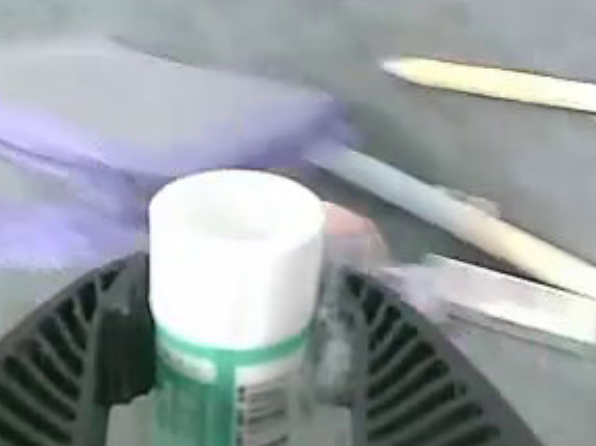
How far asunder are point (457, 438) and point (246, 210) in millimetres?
42

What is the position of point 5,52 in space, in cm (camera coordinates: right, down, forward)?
(-14.3, -8.3, 45.2)

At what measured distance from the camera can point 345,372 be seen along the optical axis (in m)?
0.119

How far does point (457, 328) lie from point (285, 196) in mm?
226

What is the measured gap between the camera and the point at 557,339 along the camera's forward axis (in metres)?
0.330

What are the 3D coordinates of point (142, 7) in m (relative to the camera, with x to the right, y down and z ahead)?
(-0.076, -0.105, 0.445)

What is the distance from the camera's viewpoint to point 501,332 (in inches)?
13.24

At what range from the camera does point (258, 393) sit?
0.121m

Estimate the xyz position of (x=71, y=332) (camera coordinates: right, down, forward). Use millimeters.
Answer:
(-28, 13, 115)

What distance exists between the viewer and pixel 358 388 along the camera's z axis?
0.109 metres

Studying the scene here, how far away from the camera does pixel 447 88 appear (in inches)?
15.11

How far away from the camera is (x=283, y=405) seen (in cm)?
12.4

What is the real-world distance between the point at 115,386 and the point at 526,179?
26.9cm

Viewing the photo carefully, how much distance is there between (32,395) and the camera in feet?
0.338

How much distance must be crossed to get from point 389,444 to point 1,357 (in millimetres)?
44

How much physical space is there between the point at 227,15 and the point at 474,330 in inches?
7.43

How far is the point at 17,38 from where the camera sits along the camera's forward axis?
0.457 meters
